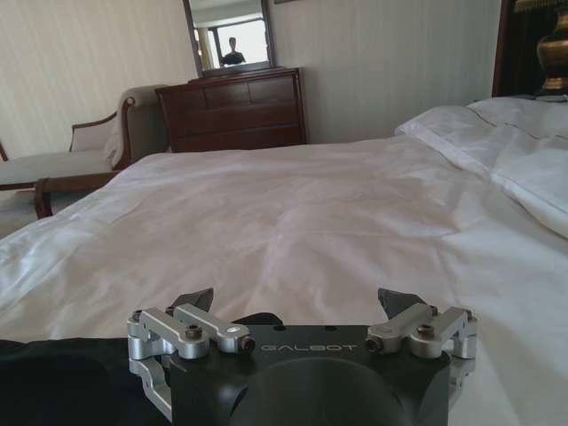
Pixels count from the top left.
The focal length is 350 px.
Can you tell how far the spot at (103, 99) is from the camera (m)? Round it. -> 3.3 m
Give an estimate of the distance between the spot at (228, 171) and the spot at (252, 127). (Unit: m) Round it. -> 1.8 m
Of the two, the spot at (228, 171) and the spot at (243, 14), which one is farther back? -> the spot at (243, 14)
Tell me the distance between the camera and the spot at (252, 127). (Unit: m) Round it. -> 2.7 m
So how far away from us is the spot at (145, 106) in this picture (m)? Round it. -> 2.7 m
